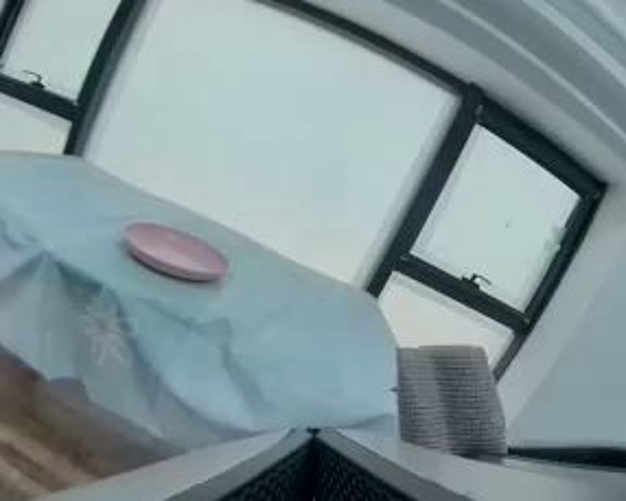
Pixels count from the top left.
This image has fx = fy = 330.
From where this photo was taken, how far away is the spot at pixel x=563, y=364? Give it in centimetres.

Maybe 127.3 cm.

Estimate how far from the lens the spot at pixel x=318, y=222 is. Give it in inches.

Somewhere near 62.4 in.

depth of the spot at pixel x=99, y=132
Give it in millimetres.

About 1529 mm.

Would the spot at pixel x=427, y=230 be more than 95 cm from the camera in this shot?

yes

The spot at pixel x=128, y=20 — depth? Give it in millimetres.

Roughly 1359 mm from the viewpoint.

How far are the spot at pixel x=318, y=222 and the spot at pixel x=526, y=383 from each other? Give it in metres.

Straight line: 1.330 m.

